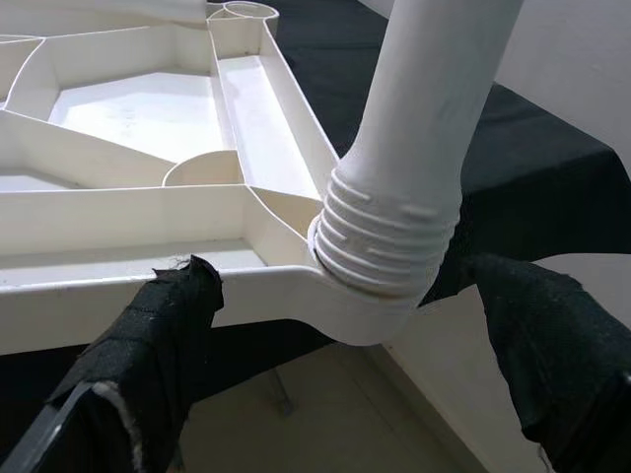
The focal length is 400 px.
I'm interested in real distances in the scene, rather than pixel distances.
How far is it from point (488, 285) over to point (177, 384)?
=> 7.2 cm
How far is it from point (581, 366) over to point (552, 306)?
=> 1.2 cm
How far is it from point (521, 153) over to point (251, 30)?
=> 29.1 cm
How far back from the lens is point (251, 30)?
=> 40.0 cm
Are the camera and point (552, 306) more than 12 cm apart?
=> no
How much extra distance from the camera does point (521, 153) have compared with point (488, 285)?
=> 28.6 cm
